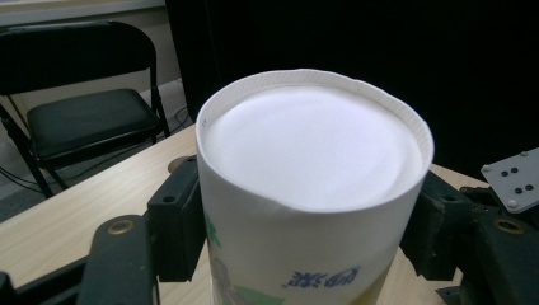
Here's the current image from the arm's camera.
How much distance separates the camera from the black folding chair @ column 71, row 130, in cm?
Close to 92.3 cm.

